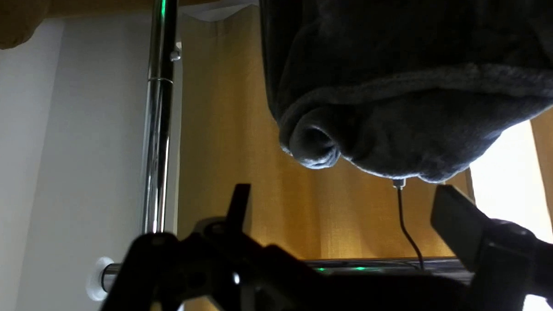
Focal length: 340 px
Query: what's the real distance the thin dark hook seen at (400, 208) to the point at (176, 143)
Round it.
Result: Straight line: 80 centimetres.
Query: what's the real distance the point at (192, 114) to the point at (137, 102)
Round it.
Result: Straight line: 41 centimetres.
Query: what's the real distance the point at (157, 207) to the point at (432, 170)
Round it.
Result: Straight line: 23 centimetres.
Query: what's the real distance the point at (503, 231) to the point at (47, 173)
Round it.
Result: Straight line: 183 centimetres.
Query: Say how much deeper the point at (192, 114) sits than the thin dark hook seen at (400, 208). Round it.
Result: 27 centimetres.
Query: Is the point at (432, 170) in front of the point at (176, 143), as seen from the camera? Reply YES or NO.
Result: YES
